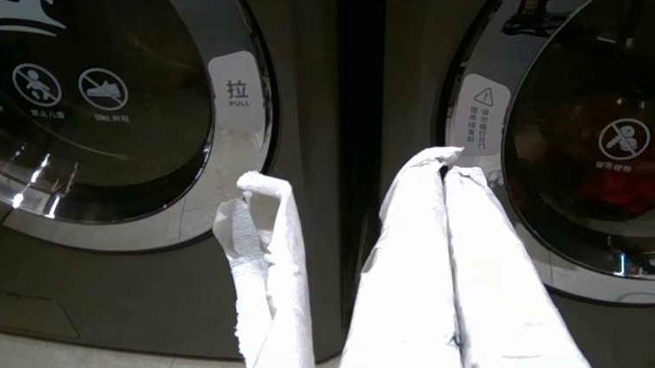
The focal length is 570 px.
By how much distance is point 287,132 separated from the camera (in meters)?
0.70

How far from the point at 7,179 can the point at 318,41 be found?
487mm

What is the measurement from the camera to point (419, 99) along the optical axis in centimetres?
62.3

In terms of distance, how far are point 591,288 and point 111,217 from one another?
66.9 centimetres

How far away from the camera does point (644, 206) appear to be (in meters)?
0.68

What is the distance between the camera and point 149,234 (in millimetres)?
833

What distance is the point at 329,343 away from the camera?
1.01 metres

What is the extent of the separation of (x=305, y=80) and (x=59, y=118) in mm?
315

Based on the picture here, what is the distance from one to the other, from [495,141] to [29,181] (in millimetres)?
621

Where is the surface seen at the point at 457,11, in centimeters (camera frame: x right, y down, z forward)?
(12.3, -16.5, 54.8)

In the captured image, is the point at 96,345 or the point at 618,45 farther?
the point at 96,345

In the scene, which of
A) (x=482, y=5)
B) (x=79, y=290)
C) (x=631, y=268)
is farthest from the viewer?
(x=79, y=290)

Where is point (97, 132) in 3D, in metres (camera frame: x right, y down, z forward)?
(-0.286, -0.063, 0.748)

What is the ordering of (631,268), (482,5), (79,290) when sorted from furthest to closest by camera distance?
(79,290) → (631,268) → (482,5)

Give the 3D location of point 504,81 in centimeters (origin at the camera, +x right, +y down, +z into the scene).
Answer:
(18.0, -10.6, 58.2)

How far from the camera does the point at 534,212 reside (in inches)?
27.60

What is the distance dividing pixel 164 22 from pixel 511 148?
1.308 ft

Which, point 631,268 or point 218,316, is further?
point 218,316

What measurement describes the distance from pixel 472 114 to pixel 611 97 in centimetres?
14.6

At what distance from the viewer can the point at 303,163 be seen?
2.380ft

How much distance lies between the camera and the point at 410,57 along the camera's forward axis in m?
0.60

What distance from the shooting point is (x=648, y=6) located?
514mm
